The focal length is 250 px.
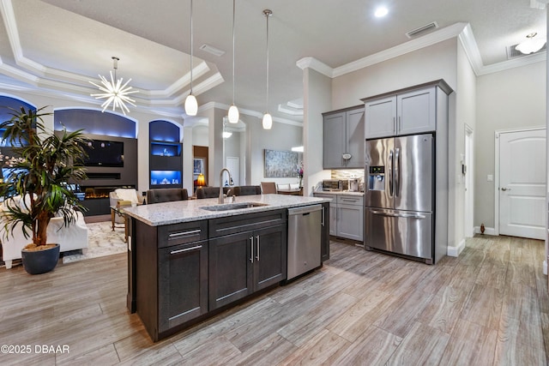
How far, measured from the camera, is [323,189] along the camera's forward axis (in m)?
4.88

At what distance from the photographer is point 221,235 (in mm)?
2133

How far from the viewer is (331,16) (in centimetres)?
337

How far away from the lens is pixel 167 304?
6.01ft

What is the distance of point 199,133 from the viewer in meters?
10.7

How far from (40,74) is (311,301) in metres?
7.25

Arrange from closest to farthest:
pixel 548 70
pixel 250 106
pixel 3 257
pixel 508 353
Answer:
1. pixel 508 353
2. pixel 548 70
3. pixel 3 257
4. pixel 250 106

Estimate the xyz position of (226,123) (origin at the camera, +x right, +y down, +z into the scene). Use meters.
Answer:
(-1.78, -2.25, 9.33)

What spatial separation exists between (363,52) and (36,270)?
18.9ft

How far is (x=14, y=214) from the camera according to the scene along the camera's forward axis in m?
3.03

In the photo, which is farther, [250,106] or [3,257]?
[250,106]

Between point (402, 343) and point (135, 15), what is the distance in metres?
4.67

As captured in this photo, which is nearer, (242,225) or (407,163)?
(242,225)

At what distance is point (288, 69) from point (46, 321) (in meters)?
5.05

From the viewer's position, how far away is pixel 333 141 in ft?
15.9

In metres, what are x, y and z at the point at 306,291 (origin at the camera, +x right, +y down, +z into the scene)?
(0.34, 1.16, 2.67)

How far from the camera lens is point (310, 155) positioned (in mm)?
4711

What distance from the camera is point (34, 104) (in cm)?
596

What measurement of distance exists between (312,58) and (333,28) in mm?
917

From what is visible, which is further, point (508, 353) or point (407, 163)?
point (407, 163)

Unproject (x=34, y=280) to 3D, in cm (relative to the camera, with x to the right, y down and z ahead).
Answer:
(-280, 114, 291)

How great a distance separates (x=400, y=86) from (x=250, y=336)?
4.30m

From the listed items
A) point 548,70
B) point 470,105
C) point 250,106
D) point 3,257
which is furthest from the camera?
point 250,106
